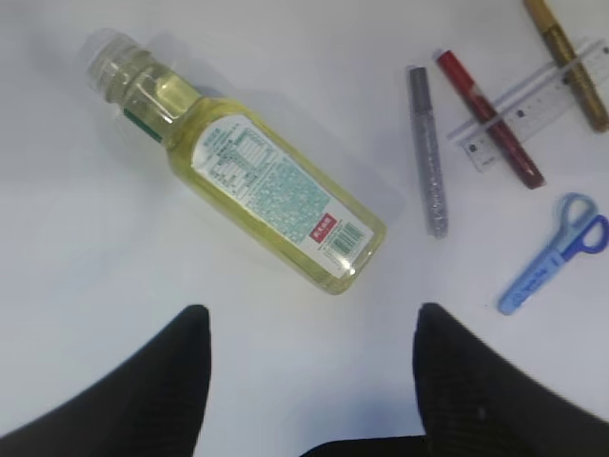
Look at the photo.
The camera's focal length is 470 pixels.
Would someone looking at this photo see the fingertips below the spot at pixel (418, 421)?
no

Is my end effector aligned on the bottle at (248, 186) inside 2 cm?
no

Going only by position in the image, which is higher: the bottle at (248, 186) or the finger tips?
the bottle at (248, 186)

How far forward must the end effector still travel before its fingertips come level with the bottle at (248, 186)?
16.0 cm

